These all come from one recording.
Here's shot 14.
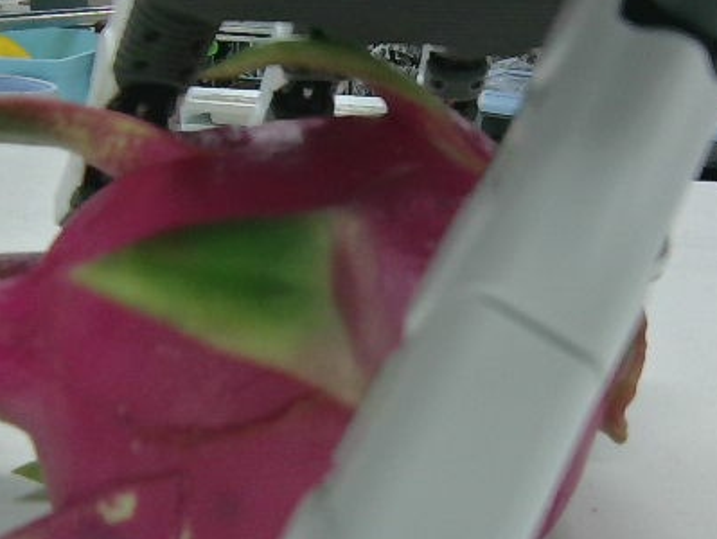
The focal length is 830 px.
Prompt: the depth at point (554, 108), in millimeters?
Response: 69

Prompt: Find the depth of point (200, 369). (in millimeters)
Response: 113

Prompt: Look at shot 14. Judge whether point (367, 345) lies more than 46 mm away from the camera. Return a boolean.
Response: true

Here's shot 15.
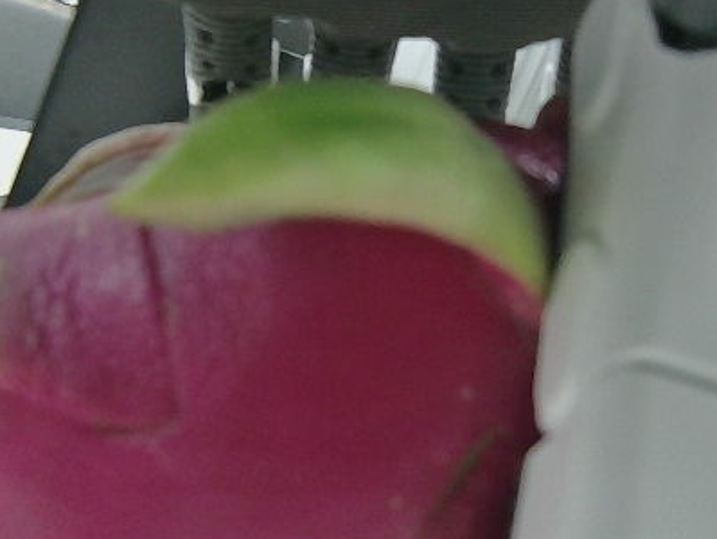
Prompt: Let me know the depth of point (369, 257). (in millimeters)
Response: 81

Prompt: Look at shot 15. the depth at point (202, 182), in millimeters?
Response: 81

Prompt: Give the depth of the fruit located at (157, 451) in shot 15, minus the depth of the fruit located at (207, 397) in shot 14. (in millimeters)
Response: -32

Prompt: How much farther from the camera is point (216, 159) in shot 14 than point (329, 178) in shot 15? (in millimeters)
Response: 40

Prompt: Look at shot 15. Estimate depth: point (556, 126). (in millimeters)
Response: 88

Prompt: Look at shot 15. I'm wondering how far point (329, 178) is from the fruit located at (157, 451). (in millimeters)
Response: 32

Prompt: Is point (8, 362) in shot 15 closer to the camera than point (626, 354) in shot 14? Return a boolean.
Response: true

